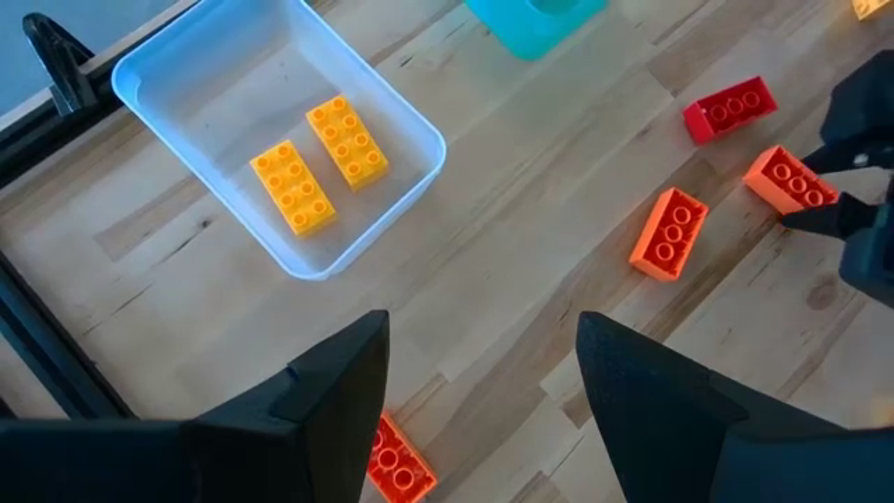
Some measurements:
### Someone named the side of the orange block located at <662, 250> that the orange-red block located at <401, 475> is on and got it wrong. Which side did they name, left or right?
right

### If the image were flipped left-to-right, on which side of the orange-red block located at <401, 475> would the orange block located at <662, 250> be, left or right?
left

### Does a band rising from the image's bottom edge touch the orange block located at <662, 250> before it touches the orange-red block located at <401, 475>?
no

